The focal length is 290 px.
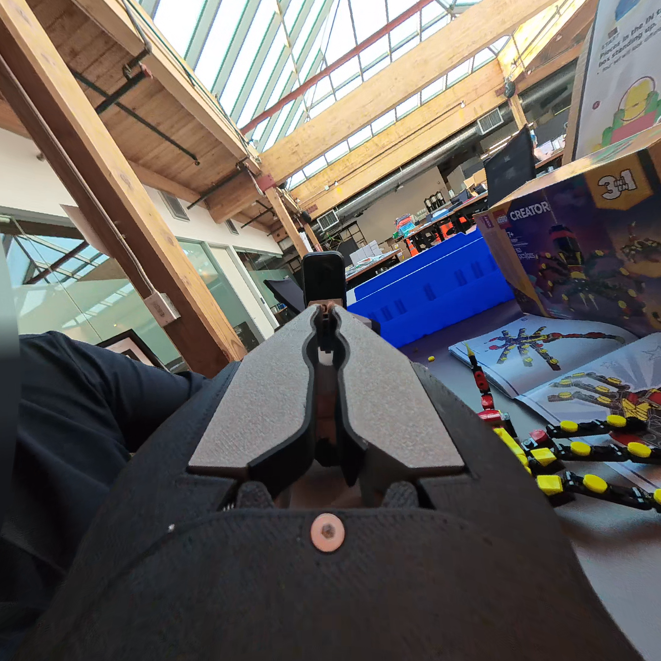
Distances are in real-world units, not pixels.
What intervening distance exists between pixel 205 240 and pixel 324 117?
9.437ft

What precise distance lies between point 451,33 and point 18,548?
21.478 ft

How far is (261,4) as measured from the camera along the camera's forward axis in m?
3.897

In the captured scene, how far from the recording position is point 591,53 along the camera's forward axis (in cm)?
29.4

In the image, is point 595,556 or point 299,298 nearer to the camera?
point 595,556

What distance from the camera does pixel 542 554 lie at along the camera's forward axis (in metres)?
0.051

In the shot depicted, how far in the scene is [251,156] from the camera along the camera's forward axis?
464.1 cm

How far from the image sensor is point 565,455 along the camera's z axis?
0.510 ft

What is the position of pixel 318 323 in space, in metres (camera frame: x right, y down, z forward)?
(-0.006, -0.003, 0.122)

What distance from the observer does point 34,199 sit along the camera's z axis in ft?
7.451

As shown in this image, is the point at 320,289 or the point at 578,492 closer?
the point at 578,492

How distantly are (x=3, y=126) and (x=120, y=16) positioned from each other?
52.53 inches

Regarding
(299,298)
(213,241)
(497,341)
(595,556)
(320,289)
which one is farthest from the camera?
(213,241)

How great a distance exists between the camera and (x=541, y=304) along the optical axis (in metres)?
0.319

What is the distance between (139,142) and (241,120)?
6.452 feet

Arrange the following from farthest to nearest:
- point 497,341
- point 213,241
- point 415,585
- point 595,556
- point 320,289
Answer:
1. point 213,241
2. point 497,341
3. point 320,289
4. point 595,556
5. point 415,585

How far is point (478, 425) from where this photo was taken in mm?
75

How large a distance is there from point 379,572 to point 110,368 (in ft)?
1.433

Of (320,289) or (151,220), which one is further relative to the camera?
(151,220)

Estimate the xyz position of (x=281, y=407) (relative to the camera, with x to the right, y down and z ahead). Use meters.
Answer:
(-0.014, 0.021, 0.078)

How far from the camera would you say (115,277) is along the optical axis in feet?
9.034

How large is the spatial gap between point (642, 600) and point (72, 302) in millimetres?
3059

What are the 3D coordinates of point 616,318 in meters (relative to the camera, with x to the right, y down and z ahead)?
(0.229, -0.010, 0.235)
